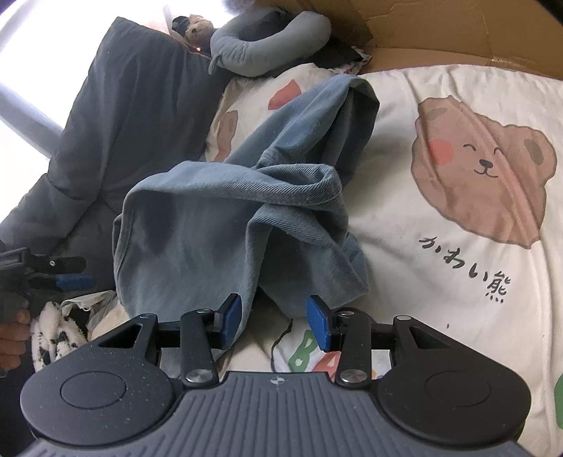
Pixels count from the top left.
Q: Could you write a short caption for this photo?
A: Black gripper jaws reach toward a crumpled blue-grey cloth on a cheerful bear-print sheet.
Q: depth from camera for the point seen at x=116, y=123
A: 52.5 centimetres
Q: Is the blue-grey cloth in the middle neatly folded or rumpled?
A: It is rumpled, lying in loose, uneven folds.
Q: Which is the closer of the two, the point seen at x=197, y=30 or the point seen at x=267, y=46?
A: The point seen at x=267, y=46
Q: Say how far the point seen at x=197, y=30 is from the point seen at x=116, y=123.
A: 34.9 centimetres
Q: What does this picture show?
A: It shows a crumpled blue-grey cloth on a white sheet printed with bear faces, with dark grey cushioning and a curved grey neck pillow behind it, black gripper jaws in front, and a hand holding a black device at the left edge.
